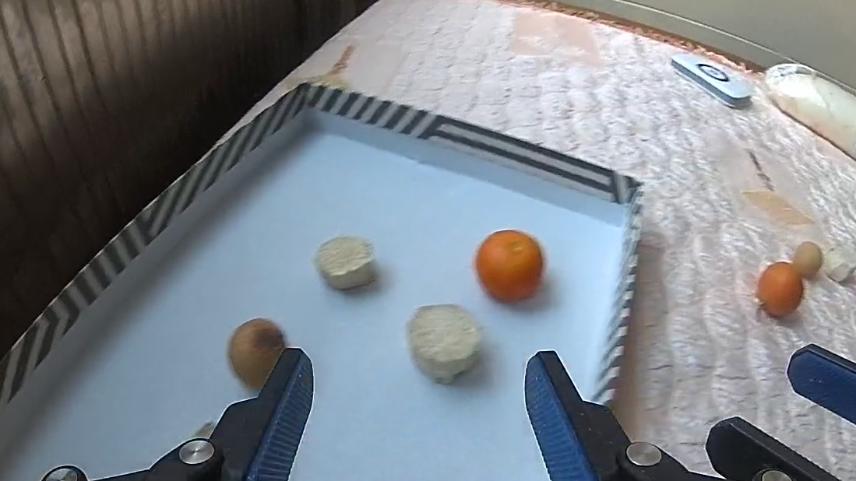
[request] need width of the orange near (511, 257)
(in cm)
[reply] ~3 cm.
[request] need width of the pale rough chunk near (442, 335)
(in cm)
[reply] ~3 cm.
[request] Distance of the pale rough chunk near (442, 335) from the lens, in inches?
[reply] ~8 in.
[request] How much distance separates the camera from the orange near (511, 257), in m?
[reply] ~0.21 m.
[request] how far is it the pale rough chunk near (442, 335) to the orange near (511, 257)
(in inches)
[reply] ~2 in.
